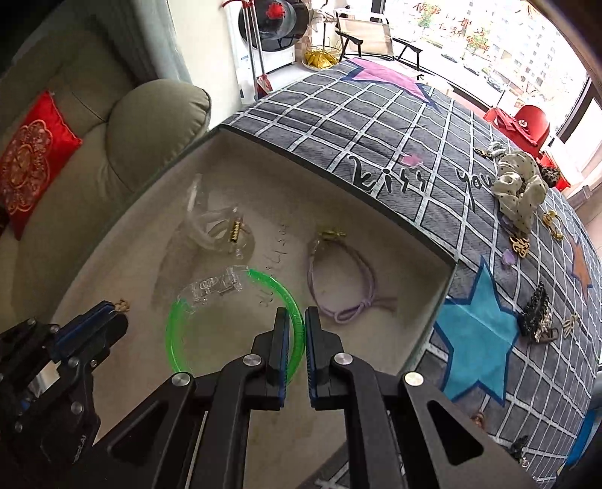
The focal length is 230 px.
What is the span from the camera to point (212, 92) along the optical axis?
0.789m

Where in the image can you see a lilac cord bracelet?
(339, 286)

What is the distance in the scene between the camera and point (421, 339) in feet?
0.340

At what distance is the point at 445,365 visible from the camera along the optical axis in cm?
12.4

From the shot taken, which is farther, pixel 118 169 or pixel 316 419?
pixel 118 169

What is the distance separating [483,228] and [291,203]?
0.184m

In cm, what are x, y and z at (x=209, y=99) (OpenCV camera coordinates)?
(-17.2, -31.9, 36.8)

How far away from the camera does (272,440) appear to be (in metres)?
0.108

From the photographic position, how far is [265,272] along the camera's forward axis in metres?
0.148

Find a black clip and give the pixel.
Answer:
(536,310)

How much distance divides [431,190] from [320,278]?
0.138 metres

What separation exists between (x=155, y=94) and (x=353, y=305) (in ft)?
1.880

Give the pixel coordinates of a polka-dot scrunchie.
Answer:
(519,188)

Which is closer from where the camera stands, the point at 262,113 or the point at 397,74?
the point at 262,113

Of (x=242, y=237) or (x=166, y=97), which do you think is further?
(x=166, y=97)

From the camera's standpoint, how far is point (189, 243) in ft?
0.516

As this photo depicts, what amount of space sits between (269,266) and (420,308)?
0.104m

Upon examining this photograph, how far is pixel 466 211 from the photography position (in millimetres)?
173

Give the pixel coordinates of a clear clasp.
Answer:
(216, 286)

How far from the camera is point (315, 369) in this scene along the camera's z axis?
0.077 m

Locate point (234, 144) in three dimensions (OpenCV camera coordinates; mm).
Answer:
(-49, -92, 168)
